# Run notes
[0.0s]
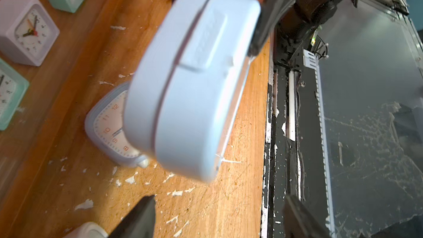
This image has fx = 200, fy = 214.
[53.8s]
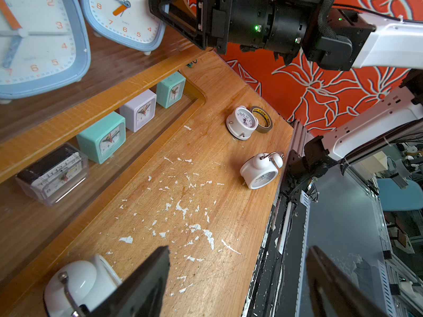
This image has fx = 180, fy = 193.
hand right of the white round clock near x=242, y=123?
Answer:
No
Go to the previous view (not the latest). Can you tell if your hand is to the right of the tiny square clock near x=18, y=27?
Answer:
Yes
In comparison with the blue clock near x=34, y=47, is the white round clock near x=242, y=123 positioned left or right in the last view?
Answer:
Right
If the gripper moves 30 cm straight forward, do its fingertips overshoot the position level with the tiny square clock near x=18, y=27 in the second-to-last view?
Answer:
Yes
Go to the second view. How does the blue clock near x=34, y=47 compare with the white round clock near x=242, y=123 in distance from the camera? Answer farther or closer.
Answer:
Closer
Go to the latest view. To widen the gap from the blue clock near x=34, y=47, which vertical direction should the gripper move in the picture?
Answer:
Down
